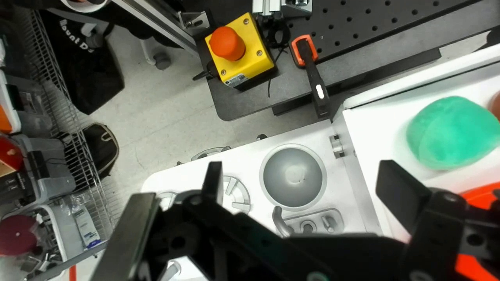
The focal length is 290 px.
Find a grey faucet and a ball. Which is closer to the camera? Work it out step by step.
Grey faucet: pixel (279, 222), depth: about 56.2 cm
Ball: pixel (452, 132), depth: about 23.2 cm
Compare the depths: 23.2 < 56.2
Answer: ball
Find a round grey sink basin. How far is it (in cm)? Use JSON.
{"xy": [293, 177], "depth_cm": 73.6}
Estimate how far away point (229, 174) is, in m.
0.751
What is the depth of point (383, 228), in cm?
29.9
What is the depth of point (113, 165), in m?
1.392
